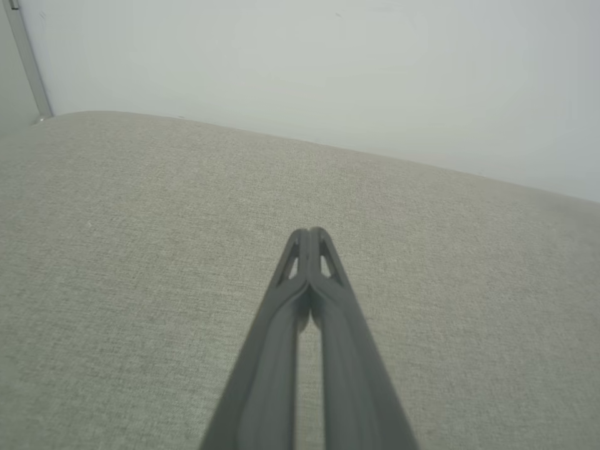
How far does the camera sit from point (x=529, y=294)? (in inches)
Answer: 10.1 in.
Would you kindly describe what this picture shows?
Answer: A dark grey two-fingered gripper points out over an empty, finely textured grey-beige surface, with a plain pale wall behind it.
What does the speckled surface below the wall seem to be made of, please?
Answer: Possibly woven fabric or carpet
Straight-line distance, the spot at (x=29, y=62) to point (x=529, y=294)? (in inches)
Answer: 34.3 in.
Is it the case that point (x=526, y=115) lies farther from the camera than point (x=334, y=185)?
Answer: Yes.
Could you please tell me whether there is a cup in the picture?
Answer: No, there isn't.
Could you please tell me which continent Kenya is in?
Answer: Africa
